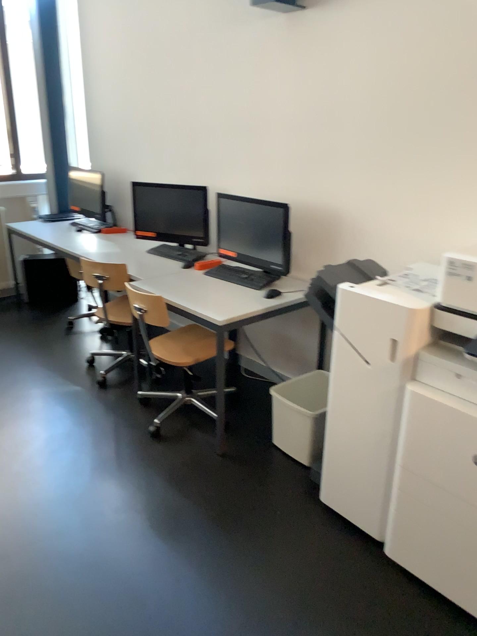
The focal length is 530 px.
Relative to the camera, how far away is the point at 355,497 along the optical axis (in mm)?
2086

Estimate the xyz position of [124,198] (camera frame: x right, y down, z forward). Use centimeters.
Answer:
(-94, -93, 438)

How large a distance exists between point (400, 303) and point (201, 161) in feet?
7.13

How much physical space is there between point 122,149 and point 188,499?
300cm

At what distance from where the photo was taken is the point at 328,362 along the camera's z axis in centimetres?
290

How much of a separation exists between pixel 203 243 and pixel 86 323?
50.7 inches

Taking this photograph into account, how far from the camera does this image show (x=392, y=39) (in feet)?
7.64

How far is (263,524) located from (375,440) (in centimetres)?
62

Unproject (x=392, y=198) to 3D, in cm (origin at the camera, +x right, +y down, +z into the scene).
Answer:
(73, -53, 250)

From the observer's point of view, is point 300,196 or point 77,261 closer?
point 300,196

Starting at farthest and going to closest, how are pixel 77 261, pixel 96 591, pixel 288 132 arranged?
pixel 77 261 > pixel 288 132 > pixel 96 591

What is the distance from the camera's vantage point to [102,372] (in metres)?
3.43

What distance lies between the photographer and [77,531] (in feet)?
6.98

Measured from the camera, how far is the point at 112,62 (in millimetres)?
4180

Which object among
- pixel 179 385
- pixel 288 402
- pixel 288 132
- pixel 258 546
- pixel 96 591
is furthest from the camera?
pixel 179 385

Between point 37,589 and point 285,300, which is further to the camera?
point 285,300

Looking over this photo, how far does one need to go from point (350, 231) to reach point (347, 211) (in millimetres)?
103

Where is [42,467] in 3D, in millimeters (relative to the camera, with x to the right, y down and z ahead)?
(-937, 749, 2527)

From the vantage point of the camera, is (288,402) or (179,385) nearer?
(288,402)

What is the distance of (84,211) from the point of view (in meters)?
4.44

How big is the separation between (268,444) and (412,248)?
1.22m

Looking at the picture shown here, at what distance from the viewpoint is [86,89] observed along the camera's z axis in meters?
4.68

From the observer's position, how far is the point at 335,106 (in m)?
2.63
